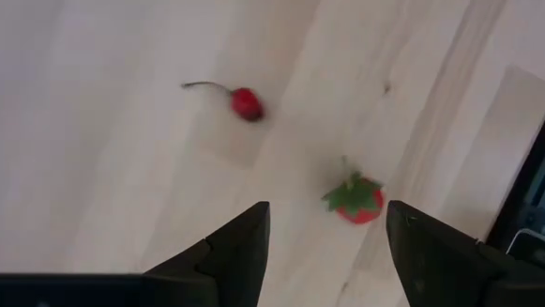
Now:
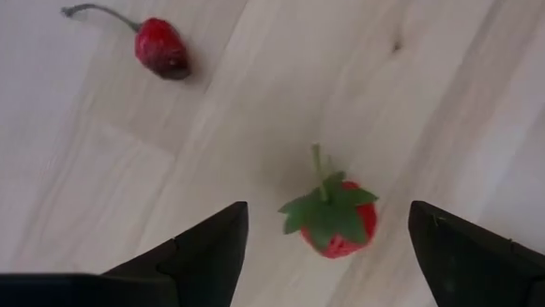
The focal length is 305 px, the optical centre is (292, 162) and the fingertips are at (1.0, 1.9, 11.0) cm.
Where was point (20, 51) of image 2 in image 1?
[154, 111]
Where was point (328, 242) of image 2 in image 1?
[354, 216]
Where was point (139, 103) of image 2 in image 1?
[230, 138]
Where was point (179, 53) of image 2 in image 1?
[260, 107]
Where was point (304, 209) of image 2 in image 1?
[338, 196]
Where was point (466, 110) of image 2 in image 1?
[433, 128]
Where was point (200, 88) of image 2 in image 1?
[268, 125]
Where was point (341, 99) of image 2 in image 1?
[355, 125]
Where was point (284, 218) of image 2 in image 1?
[325, 202]
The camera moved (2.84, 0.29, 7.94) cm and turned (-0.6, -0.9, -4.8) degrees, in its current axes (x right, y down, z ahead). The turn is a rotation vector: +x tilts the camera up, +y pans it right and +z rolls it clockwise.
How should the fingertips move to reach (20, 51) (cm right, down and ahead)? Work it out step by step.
In image 1: (154, 111)
Lens distortion: small
Without the rotation = (154, 111) rotated by (0.6, 0.9, 4.8) degrees = (164, 97)
Parallax in x = 164 - 20 = 144 px
Pixels from centre = 164 - 292 = -128 px
Depth = (focal length × move right - pixels from centre × move ahead) / parallax = (305 × 2.84 - (-128) × 7.94) / 144 = (866.2 - (-1016.32)) / 144 = 1882.52 / 144 = 13.1 cm
Right of the camera ≈ -11.9 cm
Down from the camera ≈ -4.9 cm
From the fingertips = (right, down, depth) - fingertips = (-11.9, -4.9, 13.1) - (1.0, 1.9, 11.0) = (-12.9, -6.8, 2.1) cm
Between the fingers? no
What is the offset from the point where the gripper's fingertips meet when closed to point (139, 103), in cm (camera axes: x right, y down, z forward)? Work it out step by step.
In image 1: (230, 138)
Lens distortion: small
Without the rotation = (230, 138) rotated by (0.6, 0.9, 4.8) degrees = (237, 130)
Parallax in x = 237 - 139 = 98 px
Pixels from centre = 237 - 292 = -55 px
Depth = (focal length × move right - pixels from centre × move ahead) / parallax = (305 × 2.84 - (-55) × 7.94) / 98 = (866.2 - (-436.7)) / 98 = 1302.9 / 98 = 13.3 cm
Right of the camera = (x - centre x) × depth / focal length = (139 - 292) × 13.3 / 305 = -6.7 cm
Down from the camera = (y - centre y) × depth / focal length = (103 - 162) × 13.3 / 305 = -2.6 cm
From the fingertips = (right, down, depth) - fingertips = (-6.7, -2.6, 13.3) - (1.0, 1.9, 11.0) = (-7.7, -4.5, 2.3) cm
Between the fingers? no
